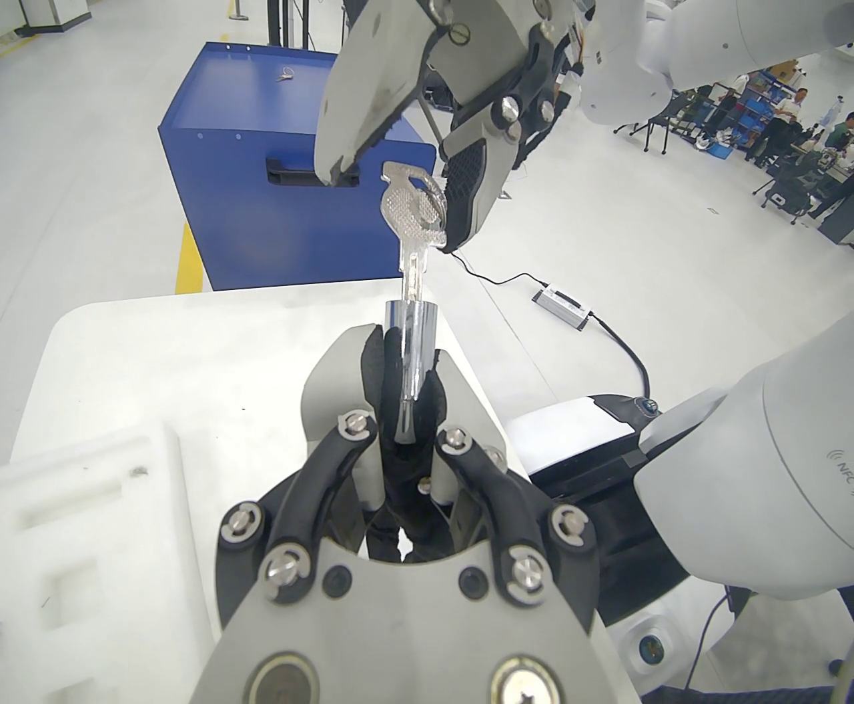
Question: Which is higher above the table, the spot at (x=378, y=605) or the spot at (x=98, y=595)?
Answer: the spot at (x=378, y=605)

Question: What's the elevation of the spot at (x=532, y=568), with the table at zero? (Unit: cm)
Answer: 33.6 cm

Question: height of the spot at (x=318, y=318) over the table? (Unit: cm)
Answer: 0.0 cm

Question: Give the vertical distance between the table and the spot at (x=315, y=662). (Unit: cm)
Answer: 33.2 cm

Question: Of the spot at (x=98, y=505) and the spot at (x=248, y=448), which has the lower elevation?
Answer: the spot at (x=248, y=448)

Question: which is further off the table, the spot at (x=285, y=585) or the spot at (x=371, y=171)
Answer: the spot at (x=285, y=585)

